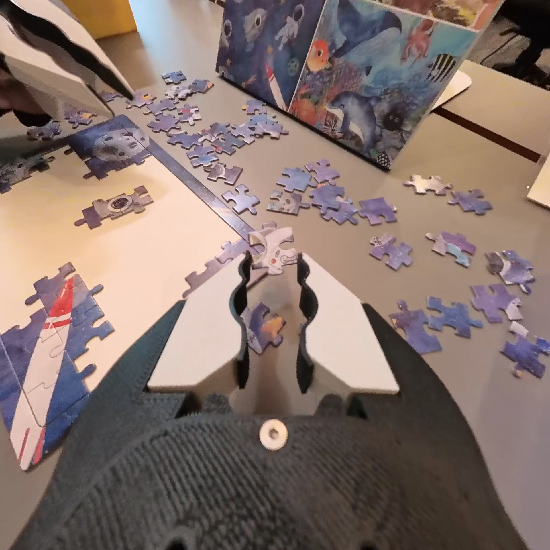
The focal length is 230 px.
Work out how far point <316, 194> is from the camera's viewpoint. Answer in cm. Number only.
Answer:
23.9
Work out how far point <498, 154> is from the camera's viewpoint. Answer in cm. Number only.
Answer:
27.1
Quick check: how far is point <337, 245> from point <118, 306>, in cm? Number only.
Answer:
19.2
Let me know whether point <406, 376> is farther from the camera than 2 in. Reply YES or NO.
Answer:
YES
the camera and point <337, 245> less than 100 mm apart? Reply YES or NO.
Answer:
NO
